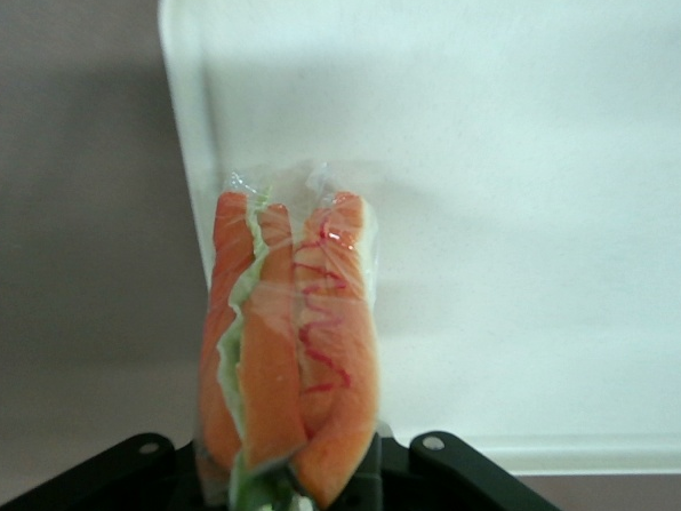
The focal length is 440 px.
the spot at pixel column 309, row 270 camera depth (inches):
4.8
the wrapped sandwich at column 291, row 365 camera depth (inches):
4.0
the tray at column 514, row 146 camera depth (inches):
7.2
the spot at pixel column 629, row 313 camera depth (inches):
8.6
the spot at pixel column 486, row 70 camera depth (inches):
6.7
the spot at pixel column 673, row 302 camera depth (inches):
8.5
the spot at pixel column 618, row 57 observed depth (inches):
6.6
